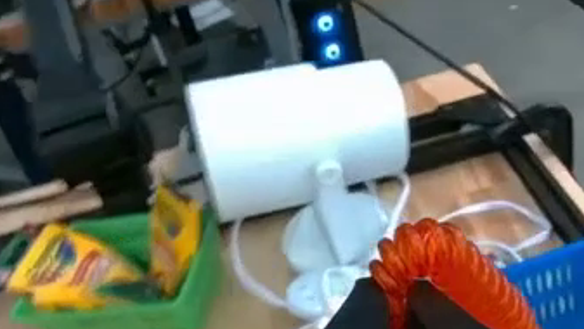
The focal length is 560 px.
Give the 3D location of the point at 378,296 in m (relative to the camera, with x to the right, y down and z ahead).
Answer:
(0.015, 0.023, 0.095)

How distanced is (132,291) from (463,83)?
427 mm

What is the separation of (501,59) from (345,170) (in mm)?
2129

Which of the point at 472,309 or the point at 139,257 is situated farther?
the point at 139,257

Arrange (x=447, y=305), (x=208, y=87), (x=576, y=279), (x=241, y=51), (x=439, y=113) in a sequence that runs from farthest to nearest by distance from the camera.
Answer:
(x=241, y=51) > (x=439, y=113) > (x=208, y=87) > (x=576, y=279) > (x=447, y=305)

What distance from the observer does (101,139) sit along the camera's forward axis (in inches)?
19.59

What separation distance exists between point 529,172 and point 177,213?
0.307 meters

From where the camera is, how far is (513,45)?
7.798ft

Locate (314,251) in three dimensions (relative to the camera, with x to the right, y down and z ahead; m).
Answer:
(0.020, 0.075, 0.479)

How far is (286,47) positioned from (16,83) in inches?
30.33

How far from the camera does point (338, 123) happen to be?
396 mm

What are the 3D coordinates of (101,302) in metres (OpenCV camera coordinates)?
(-0.141, 0.103, 0.429)

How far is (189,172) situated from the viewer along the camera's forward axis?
627 mm

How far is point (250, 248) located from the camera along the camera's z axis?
529 mm

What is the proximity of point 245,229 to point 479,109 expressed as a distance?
26.5 cm

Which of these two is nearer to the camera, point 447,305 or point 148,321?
point 447,305

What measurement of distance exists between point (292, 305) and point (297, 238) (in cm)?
10.2

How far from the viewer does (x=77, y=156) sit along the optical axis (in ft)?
1.645

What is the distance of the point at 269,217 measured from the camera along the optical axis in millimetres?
557

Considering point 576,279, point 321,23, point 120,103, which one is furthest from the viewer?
point 321,23

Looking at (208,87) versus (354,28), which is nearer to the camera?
(208,87)

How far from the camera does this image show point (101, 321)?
1.454 ft

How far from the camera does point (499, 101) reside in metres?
0.568
